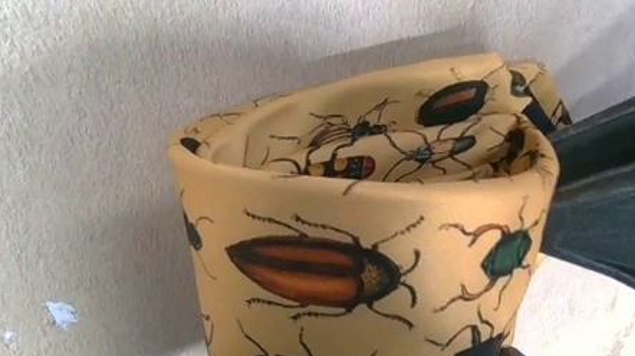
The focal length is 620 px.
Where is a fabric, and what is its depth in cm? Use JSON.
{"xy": [335, 161], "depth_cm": 14.2}
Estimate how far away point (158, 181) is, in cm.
13.6
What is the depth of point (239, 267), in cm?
9.7
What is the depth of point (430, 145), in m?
0.154
